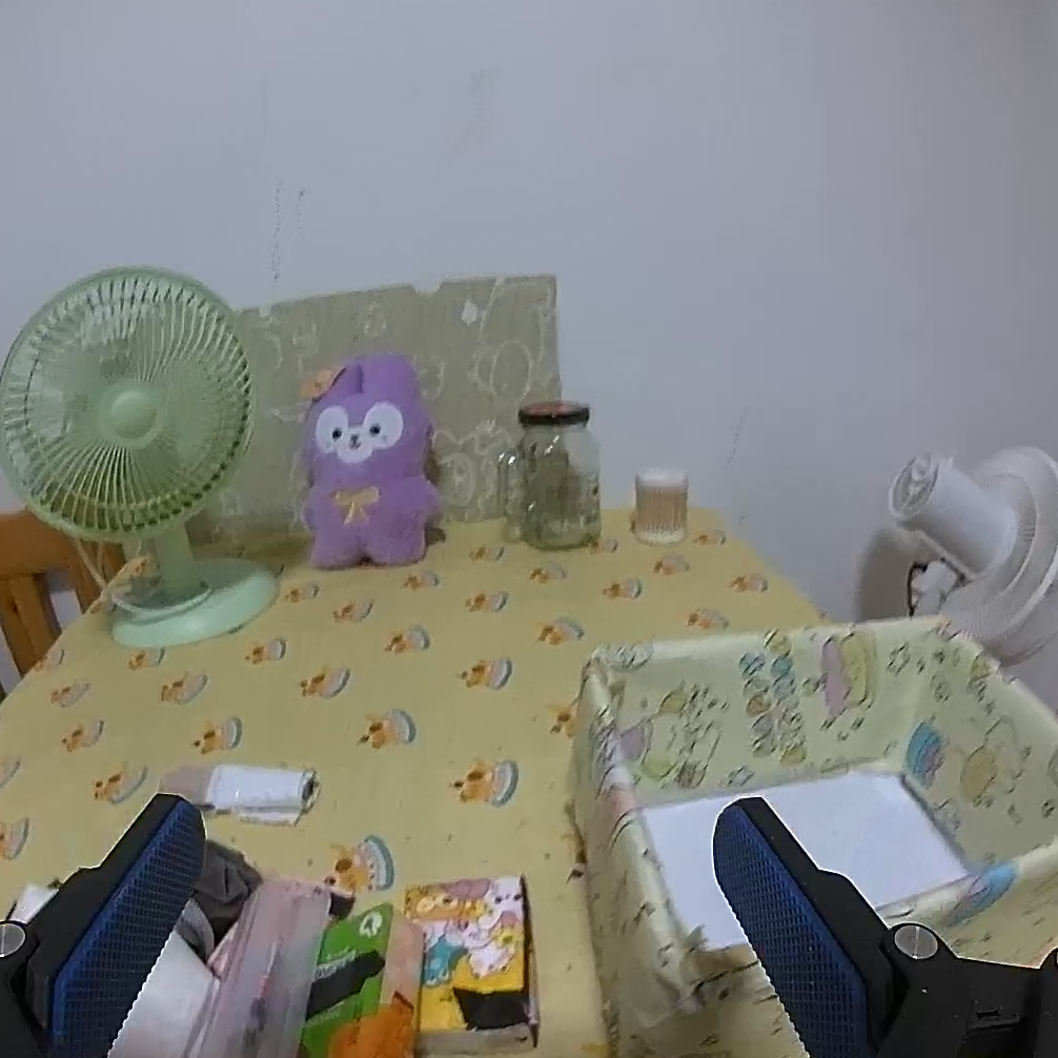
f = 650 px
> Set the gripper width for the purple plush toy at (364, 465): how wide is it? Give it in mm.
123 mm
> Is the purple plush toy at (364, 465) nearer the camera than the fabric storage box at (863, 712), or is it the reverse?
the fabric storage box
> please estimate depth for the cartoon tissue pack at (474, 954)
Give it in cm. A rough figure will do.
22 cm
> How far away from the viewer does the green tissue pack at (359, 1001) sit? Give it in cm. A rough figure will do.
19 cm
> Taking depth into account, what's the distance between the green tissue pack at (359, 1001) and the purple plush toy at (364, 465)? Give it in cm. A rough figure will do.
51 cm
